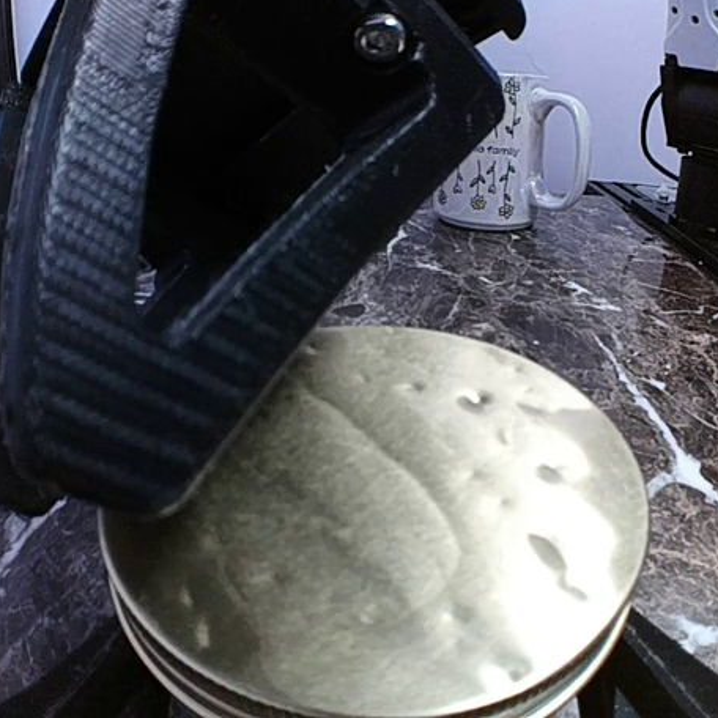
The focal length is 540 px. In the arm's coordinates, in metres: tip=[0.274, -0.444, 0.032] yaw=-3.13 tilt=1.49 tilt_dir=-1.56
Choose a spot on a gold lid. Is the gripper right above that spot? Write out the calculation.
Gold lid: pixel (405, 515)
Where the gripper would land: (372, 629)
Offset right in the picture ~ 0.005 m
Offset up in the picture ~ -0.010 m (as if seen from straight overhead; perspective puts the point's pixel above the landing spot)
Picture right, in the arm's axes = (cos(yaw), sin(yaw)) = (cos(-3.13), sin(-3.13)) = (-1.000, -0.012)
Picture up, in the arm's axes = (-sin(yaw), cos(yaw)) = (0.012, -1.000)
Move = offset right * picture right + offset up * picture up = 0.005 * (-1.000, -0.012) + (-0.010) * (0.012, -1.000) = (-0.005, 0.010) m
Target = tip + move = (0.274, -0.444) + (-0.005, 0.010) = (0.269, -0.434) m
Distance to move = sqrt((-0.005)**2 + 0.010**2) = 0.011 m
Lined up (within 0.02 m)? 0.011 < 0.02, so yes
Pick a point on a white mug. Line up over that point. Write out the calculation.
White mug: pixel (507, 148)
Where the gripper would land: (372, 629)
Offset right in the picture ~ 0.104 m
Offset up in the picture ~ 0.327 m
Picture right, in the arm's axes = (cos(yaw), sin(yaw)) = (cos(-3.13), sin(-3.13)) = (-1.000, -0.012)
Picture up, in the arm's axes = (-sin(yaw), cos(yaw)) = (0.012, -1.000)
Move = offset right * picture right + offset up * picture up = 0.104 * (-1.000, -0.012) + 0.327 * (0.012, -1.000) = (-0.100, -0.328) m
Target = tip + move = (0.274, -0.444) + (-0.100, -0.328) = (0.174, -0.772) m
Distance to move = sqrt((-0.100)**2 + (-0.328)**2) = 0.343 m
Already lined up (within 0.02 m)? 0.343 >= 0.02, so no
